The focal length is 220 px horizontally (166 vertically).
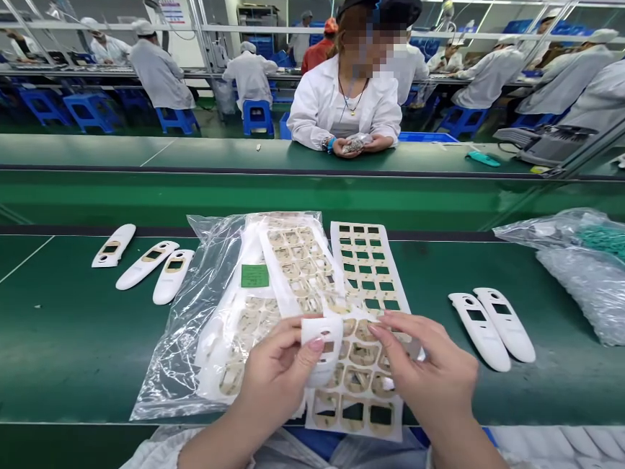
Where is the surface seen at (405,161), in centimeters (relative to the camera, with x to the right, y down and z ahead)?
(36.3, -38.2, 91.6)

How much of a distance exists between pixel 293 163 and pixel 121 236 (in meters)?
0.787

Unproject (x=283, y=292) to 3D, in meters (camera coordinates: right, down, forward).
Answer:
(-0.047, 0.123, 0.352)

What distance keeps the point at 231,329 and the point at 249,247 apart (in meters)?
0.178

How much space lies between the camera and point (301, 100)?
2.832 feet

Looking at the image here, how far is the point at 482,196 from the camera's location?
1514mm

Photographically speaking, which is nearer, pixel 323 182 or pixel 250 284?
pixel 250 284

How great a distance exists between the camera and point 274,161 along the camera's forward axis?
1.026 m

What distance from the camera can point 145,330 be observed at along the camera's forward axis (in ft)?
1.039

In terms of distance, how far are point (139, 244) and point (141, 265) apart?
0.085m

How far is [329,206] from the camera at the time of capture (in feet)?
4.292

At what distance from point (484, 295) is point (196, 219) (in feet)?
1.780

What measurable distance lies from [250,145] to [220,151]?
140mm

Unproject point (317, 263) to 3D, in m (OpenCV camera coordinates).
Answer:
(0.008, 0.069, 0.408)

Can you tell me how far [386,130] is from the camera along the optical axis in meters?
0.944

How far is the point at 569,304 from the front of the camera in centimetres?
42.3

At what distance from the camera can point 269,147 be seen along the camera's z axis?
100.5 cm

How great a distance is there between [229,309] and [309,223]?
27.0 cm

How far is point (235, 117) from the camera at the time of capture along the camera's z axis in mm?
3303
